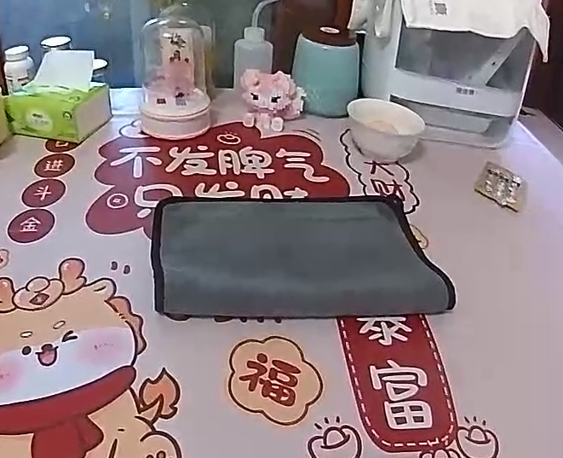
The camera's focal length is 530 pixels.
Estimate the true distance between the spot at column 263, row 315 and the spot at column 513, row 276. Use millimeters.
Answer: 321 millimeters or so.
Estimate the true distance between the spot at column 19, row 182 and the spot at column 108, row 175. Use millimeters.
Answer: 120 millimeters or so.
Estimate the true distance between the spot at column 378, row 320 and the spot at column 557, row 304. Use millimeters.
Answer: 247 millimeters or so.
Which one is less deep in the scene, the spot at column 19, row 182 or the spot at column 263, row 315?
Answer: The closer one is the spot at column 263, row 315.
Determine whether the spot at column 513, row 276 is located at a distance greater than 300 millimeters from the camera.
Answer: Yes.
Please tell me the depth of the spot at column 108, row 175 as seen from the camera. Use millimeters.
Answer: 650 millimeters from the camera.
